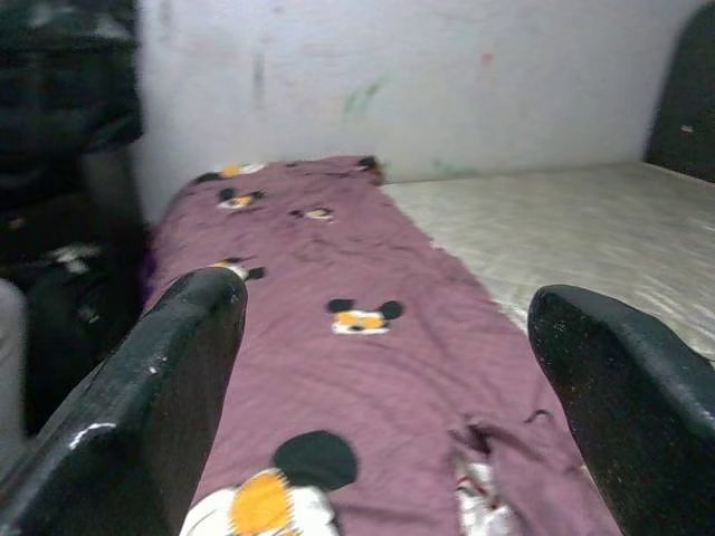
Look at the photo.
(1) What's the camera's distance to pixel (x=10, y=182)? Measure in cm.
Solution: 89.6 centimeters
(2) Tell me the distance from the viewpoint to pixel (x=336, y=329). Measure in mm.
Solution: 750 millimeters
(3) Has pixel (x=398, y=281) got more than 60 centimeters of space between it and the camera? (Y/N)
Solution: Y
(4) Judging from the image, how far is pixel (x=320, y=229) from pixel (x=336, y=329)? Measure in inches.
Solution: 15.6 inches
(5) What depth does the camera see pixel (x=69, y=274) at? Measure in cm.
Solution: 99.4 centimeters
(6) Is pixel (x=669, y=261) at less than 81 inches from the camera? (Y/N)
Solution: Y
